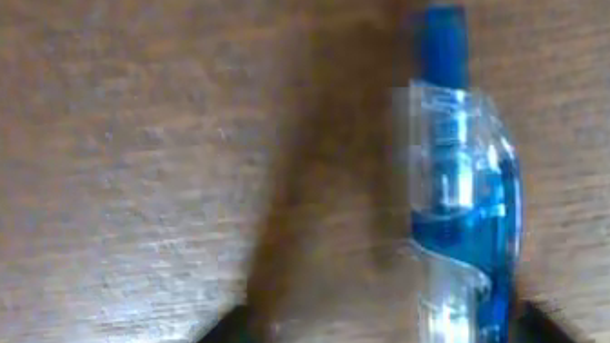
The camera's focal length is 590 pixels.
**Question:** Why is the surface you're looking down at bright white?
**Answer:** It isn't white; it's brown.

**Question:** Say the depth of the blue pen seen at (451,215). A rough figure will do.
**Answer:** About 81 mm.

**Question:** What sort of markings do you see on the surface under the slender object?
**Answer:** It has fine, streaky lines like wood grain running roughly from side to side.

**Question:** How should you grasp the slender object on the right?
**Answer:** Close your fingers gently across its narrow sides, as its shiny plastic could slip or roll.

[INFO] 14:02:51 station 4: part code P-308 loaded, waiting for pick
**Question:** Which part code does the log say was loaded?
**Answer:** P-308

